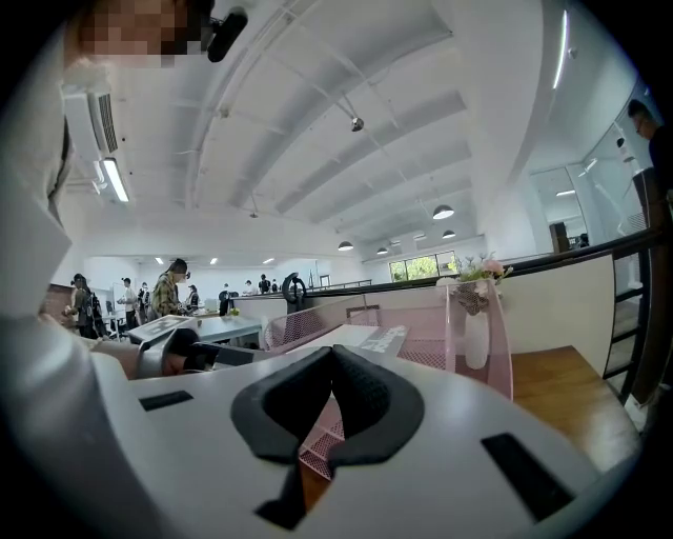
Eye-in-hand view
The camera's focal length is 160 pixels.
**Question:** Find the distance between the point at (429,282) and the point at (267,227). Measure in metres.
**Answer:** roughly 5.100 metres

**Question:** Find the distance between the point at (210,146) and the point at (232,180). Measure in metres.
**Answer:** roughly 1.188 metres

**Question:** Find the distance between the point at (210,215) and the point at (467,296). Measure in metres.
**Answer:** roughly 5.192 metres

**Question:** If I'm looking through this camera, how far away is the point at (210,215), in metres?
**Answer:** roughly 3.585 metres

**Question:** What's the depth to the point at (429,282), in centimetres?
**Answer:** roughly 56.2 centimetres

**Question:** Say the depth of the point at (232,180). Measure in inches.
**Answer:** roughly 116.4 inches

